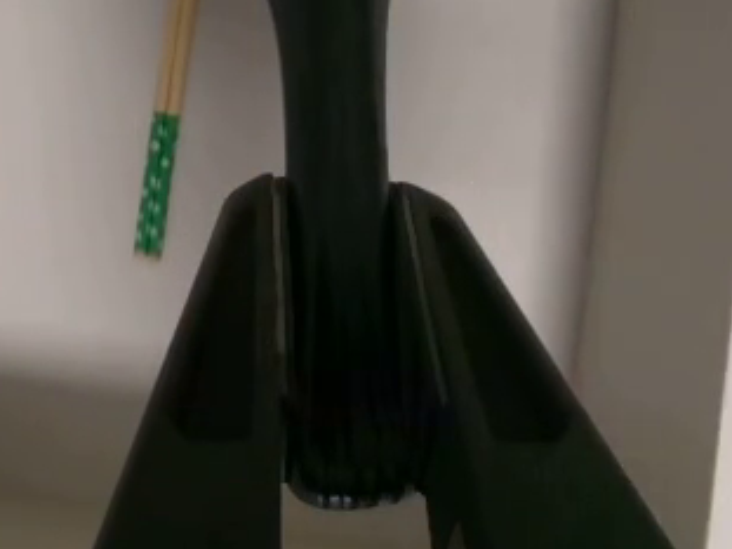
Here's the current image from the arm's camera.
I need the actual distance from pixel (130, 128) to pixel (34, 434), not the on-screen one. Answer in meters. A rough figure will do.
Estimated: 0.17 metres.
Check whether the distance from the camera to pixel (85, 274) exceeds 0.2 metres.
Yes
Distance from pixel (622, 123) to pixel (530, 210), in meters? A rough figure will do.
Best guess: 0.06 metres.
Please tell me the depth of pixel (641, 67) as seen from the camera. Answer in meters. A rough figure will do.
Pixel (641, 67) sits about 0.38 metres away.
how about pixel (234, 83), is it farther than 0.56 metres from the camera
No
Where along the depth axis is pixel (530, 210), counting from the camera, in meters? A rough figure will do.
Somewhere near 0.41 metres.
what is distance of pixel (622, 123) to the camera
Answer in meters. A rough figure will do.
I'd estimate 0.39 metres.
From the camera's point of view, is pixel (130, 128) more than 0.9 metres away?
No
